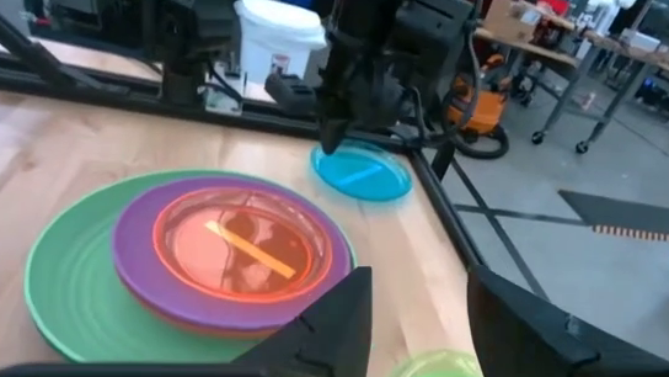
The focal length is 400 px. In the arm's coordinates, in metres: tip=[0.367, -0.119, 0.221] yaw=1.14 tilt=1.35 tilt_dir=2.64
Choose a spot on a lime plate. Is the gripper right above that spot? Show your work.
Lime plate: pixel (95, 323)
Going straight down, the gripper lands: below the image
Error right in the image ≈ -0.165 m
Error up in the image ≈ 0.111 m
Image right, in the arm's axes = (cos(yaw), sin(yaw)) = (cos(1.14), sin(1.14)) = (0.418, 0.909)
Image up, in the arm's axes = (-sin(yaw), cos(yaw)) = (-0.909, 0.418)
Move = error right · image right + error up · image up = -0.165 · (0.418, 0.909) + 0.111 · (-0.909, 0.418) = (-0.170, -0.104) m
New position = tip + move = (0.367, -0.119) + (-0.170, -0.104) = (0.197, -0.223) m
Length of the move = √((-0.170)² + (-0.104)²) = 0.199 m
Lined up (within 0.02 m)? 0.199 ≥ 0.02, so no
